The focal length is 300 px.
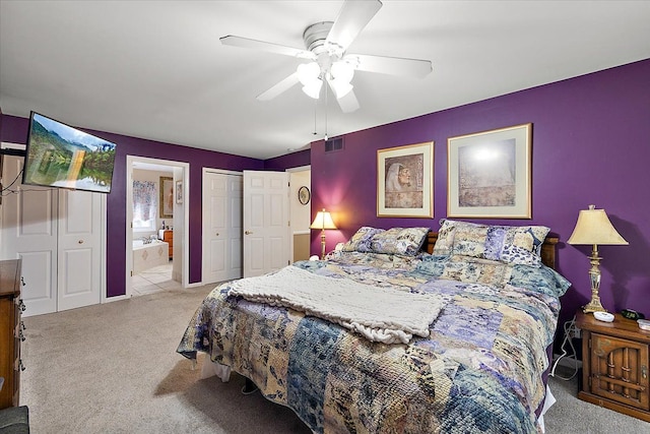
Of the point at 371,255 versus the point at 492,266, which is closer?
the point at 492,266

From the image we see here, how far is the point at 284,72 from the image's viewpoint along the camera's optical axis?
235 cm

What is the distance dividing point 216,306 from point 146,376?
871 millimetres

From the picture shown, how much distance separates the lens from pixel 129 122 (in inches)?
141

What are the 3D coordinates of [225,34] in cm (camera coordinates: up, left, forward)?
(114, 62, 185)

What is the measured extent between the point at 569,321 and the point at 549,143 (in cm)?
150

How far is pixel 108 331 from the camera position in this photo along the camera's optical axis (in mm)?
3047

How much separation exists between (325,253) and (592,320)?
2953 mm

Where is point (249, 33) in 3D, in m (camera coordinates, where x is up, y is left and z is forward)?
(1.14, 0.47, 1.84)

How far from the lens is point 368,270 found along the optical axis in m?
2.58

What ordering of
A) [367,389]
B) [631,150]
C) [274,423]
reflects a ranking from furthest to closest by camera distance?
1. [631,150]
2. [274,423]
3. [367,389]

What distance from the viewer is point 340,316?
4.66ft

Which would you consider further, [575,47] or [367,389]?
[575,47]

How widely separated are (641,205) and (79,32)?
13.0 feet

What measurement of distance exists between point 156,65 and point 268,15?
1102 mm

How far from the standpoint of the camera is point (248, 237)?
5.03 m

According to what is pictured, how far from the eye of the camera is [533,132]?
263 centimetres

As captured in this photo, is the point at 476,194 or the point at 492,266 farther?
the point at 476,194

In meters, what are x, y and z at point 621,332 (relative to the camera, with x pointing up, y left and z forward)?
(-0.72, -1.85, 1.86)

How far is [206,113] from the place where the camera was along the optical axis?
327 centimetres

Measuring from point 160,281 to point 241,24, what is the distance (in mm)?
4929

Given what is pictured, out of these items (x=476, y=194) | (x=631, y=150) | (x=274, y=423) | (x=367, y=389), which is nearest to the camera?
(x=367, y=389)

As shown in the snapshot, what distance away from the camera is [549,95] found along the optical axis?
2549mm
